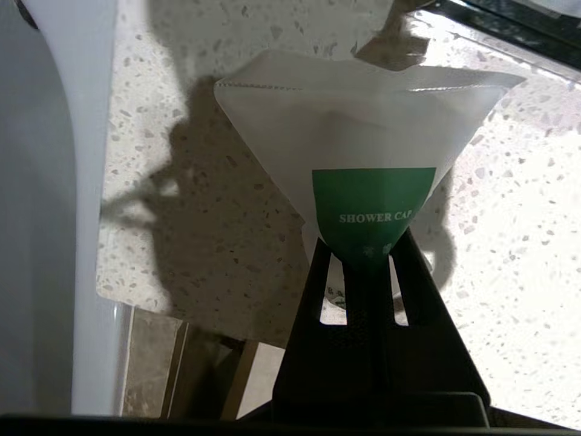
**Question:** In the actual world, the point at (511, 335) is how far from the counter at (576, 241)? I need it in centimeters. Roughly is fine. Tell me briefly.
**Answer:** Estimated: 6 centimeters.

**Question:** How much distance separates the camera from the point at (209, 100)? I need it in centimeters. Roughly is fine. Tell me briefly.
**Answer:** I'd say 16 centimeters.

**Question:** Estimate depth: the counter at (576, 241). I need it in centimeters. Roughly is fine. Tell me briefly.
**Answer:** About 16 centimeters.

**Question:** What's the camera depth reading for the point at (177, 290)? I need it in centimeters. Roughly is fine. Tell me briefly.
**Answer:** About 21 centimeters from the camera.

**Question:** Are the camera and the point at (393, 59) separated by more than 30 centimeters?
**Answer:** No.

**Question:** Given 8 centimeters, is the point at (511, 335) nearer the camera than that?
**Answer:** No.

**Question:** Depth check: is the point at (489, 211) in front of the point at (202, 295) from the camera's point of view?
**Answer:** Yes.

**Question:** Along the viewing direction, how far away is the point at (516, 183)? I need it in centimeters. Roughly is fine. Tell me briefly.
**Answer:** 16 centimeters from the camera.

